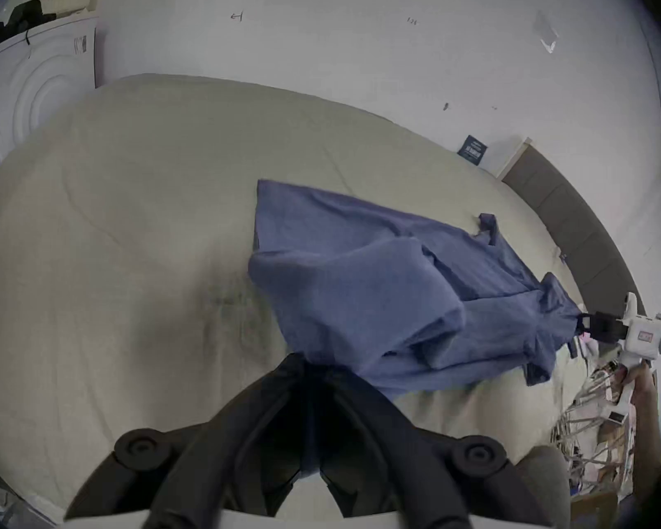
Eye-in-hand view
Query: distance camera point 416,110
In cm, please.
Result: 89.0
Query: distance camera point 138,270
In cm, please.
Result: 17.7
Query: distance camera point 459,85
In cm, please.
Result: 77.7
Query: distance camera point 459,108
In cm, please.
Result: 87.4
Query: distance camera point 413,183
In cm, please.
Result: 49.8
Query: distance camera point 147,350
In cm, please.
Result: 14.6
